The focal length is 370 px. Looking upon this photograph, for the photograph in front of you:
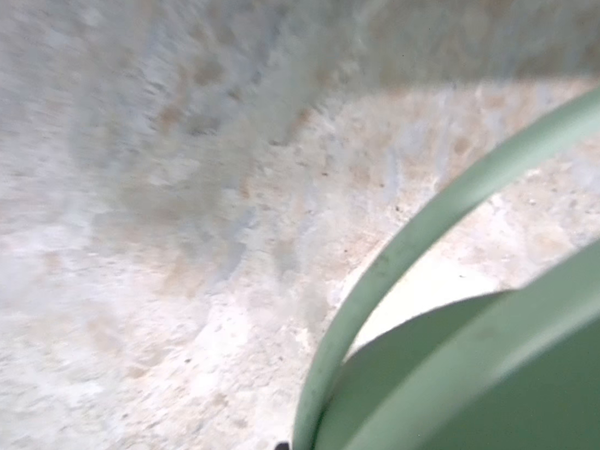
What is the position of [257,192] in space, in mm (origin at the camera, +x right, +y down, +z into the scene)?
(-14, -9, 120)

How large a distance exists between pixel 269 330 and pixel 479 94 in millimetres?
99

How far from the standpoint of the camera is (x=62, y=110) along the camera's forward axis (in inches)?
4.56

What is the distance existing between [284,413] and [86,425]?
0.284ft

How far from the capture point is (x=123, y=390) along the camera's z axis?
0.480ft

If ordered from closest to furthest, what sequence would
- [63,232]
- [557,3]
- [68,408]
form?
[557,3] < [63,232] < [68,408]

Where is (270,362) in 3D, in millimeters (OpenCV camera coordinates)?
(-11, 50, 138)

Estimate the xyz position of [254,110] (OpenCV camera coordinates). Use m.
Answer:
(-0.014, -0.032, 0.112)

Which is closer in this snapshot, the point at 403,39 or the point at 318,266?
the point at 403,39

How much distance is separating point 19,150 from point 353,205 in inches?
4.28

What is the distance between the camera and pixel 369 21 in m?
0.10

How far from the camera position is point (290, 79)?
109mm

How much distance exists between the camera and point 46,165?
0.12 metres

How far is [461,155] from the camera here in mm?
113

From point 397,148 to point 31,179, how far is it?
119 millimetres

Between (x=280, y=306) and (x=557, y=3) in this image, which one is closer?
(x=557, y=3)

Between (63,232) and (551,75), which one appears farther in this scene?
(63,232)

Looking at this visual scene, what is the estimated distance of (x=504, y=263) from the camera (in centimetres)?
12.1

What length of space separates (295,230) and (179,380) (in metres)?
0.08

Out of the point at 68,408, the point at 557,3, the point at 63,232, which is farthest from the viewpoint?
the point at 68,408

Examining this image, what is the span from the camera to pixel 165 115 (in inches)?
4.50

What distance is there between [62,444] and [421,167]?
0.601ft

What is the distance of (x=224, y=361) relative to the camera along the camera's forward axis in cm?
13.9
